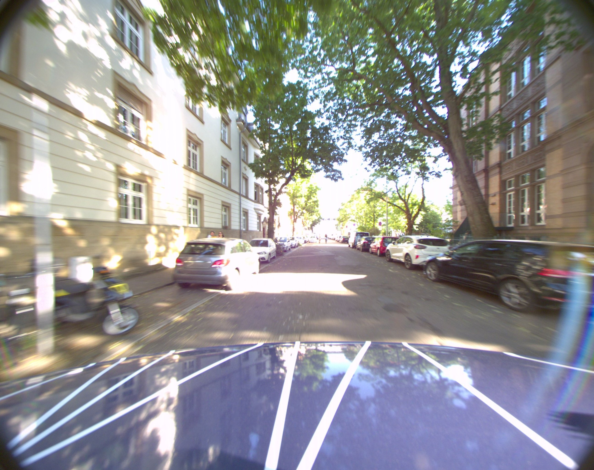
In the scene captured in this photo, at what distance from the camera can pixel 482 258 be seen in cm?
513

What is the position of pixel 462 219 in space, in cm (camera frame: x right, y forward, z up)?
(1703, 2165, 189)

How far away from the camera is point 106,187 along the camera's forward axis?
6813 mm

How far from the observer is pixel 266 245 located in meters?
13.0

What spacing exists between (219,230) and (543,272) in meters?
14.4

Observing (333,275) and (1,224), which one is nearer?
(1,224)

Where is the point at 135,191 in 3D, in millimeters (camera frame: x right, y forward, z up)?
(-6415, 8231, 1781)

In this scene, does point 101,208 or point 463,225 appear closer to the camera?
point 101,208

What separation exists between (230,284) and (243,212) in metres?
13.8

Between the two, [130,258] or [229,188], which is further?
[229,188]

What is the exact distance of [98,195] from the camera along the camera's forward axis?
6591 millimetres

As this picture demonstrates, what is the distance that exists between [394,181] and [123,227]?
23.9 metres

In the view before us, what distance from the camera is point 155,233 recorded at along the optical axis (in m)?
8.75

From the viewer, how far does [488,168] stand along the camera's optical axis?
55.7 feet

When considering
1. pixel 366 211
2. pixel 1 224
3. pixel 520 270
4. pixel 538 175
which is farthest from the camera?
pixel 366 211

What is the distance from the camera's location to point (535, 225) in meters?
13.1

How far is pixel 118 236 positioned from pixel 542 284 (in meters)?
11.1

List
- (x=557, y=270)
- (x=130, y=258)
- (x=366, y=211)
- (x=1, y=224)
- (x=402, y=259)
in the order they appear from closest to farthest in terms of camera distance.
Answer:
1. (x=557, y=270)
2. (x=1, y=224)
3. (x=130, y=258)
4. (x=402, y=259)
5. (x=366, y=211)

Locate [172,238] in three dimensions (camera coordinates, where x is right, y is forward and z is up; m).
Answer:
(-5.86, 9.73, -0.04)

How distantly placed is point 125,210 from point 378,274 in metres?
9.91

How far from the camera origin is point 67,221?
5.76 m

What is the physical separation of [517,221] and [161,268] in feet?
71.6

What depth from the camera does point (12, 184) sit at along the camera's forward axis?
4.73m
